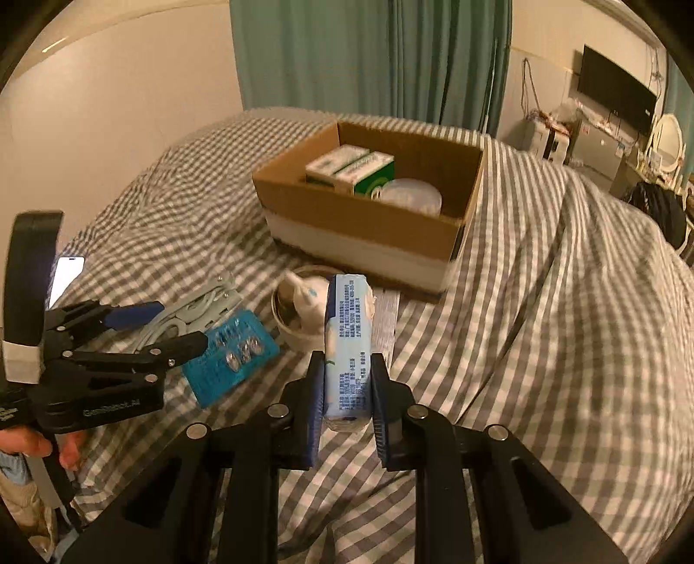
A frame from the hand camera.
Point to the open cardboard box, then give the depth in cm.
(369, 217), 23 cm

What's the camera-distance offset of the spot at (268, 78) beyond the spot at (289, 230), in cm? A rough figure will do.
55

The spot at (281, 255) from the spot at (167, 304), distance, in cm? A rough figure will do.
16

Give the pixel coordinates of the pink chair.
no pink chair visible

